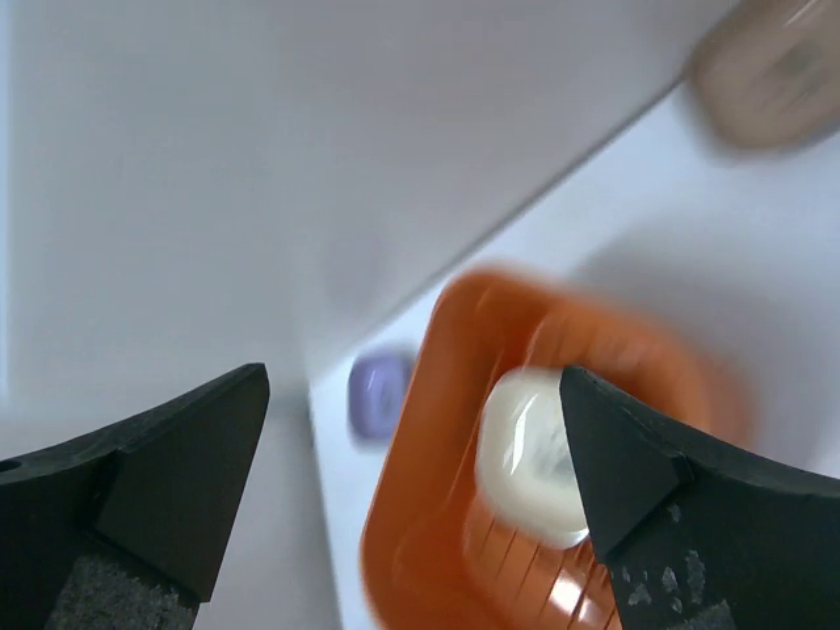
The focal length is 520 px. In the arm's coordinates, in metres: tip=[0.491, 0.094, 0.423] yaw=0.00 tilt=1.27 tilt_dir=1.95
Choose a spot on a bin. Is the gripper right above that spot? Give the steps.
Bin: at (420, 460)
Where the gripper would land: (816, 410)
Offset right in the image ≈ -0.328 m
Offset up in the image ≈ -0.048 m
Image right, in the arm's axes = (cos(yaw), sin(yaw)) = (cos(0.00), sin(0.00)) = (1.000, 0.000)
Image up, in the arm's axes = (-sin(yaw), cos(yaw)) = (0.000, 1.000)
Move = offset right · image right + offset up · image up = -0.328 · (1.000, 0.000) + (-0.048) · (0.000, 1.000) = (-0.328, -0.048) m
Goal = tip + move = (0.491, 0.094) + (-0.328, -0.048) = (0.163, 0.046) m
Distance to move = √((-0.328)² + (-0.048)²) = 0.331 m
Lined up (within 0.02 m)? 0.331 ≥ 0.02, so no
